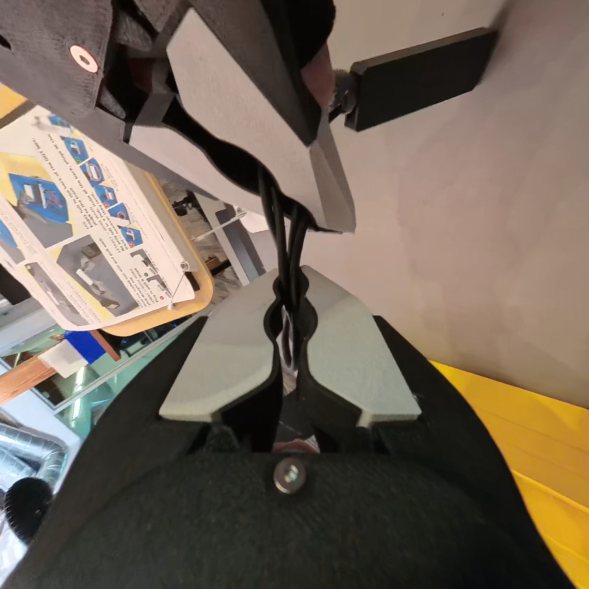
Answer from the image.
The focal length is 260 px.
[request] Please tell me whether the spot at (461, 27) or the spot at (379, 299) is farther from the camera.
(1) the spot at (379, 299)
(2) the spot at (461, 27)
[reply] (1) the spot at (379, 299)
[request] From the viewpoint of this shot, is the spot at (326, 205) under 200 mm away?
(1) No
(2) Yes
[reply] (2) Yes
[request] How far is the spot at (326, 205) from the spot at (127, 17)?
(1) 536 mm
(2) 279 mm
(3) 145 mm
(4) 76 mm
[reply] (4) 76 mm
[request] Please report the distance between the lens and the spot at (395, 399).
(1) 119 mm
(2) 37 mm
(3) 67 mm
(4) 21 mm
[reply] (3) 67 mm
